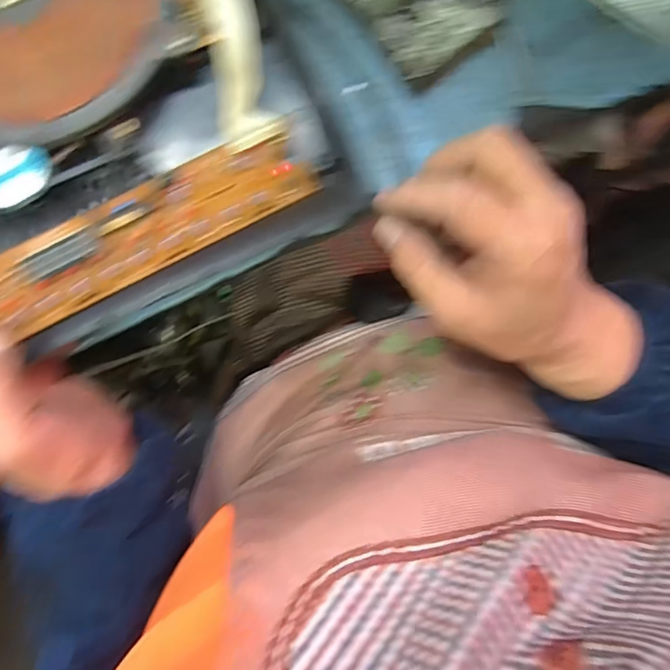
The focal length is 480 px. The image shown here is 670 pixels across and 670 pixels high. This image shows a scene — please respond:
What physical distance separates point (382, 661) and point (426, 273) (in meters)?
0.168

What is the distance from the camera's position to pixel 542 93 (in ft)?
0.991

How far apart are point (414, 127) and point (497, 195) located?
0.109 meters

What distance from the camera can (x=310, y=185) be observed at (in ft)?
0.985

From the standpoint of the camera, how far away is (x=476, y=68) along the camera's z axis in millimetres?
300

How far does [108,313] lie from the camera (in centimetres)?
30.3

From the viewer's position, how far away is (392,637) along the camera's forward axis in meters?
0.196

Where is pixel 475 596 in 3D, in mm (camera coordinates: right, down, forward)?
(51, 96, 195)

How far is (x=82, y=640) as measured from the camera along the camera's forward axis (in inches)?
12.21

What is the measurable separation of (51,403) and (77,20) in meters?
0.223

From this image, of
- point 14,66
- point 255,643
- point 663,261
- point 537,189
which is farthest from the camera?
point 663,261

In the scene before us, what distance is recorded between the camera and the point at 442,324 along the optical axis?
0.273 metres

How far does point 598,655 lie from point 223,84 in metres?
0.305

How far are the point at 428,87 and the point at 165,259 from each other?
0.202 m

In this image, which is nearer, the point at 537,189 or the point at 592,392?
the point at 537,189

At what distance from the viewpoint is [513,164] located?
231 millimetres

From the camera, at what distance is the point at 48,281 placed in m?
0.273

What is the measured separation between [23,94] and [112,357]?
0.819m

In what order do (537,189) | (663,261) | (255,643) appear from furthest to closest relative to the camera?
1. (663,261)
2. (537,189)
3. (255,643)

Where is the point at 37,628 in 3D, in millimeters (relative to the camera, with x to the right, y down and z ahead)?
(-193, 188, 318)

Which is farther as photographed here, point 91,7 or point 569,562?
point 91,7

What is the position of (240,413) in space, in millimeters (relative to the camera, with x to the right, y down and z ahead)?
(-85, 68, 434)

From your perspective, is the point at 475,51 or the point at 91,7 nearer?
the point at 91,7
